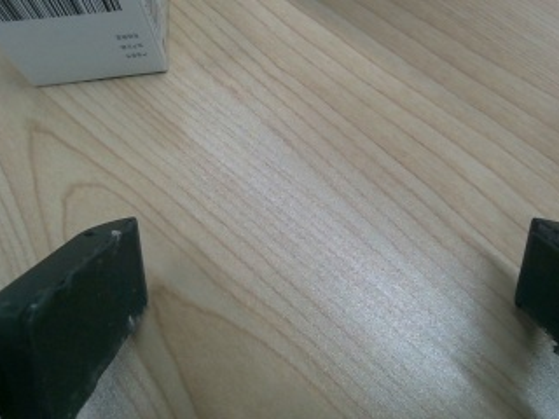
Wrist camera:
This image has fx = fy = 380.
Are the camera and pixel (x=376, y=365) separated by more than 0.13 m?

nope

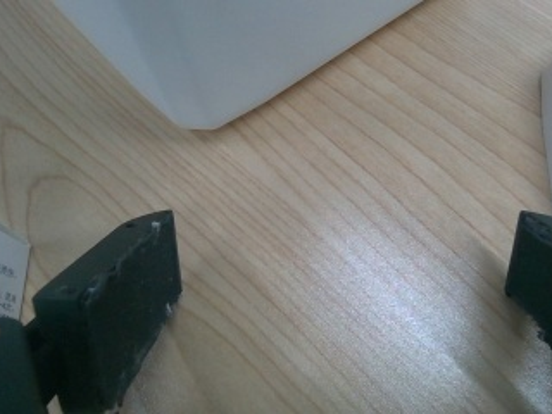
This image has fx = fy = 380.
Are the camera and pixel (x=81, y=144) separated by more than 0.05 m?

yep

